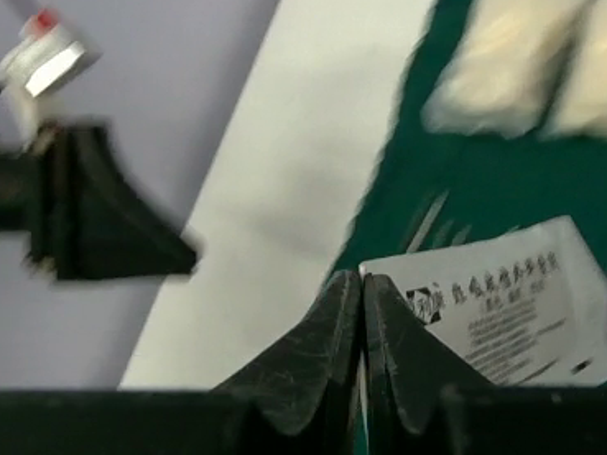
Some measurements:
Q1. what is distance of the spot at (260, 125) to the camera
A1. 0.672 m

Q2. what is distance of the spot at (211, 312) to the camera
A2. 0.634 m

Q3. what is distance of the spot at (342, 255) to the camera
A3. 0.506 m

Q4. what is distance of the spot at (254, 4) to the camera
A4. 0.720 m

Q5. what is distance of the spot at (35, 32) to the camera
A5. 0.386 m

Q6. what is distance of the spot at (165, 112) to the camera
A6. 0.702 m

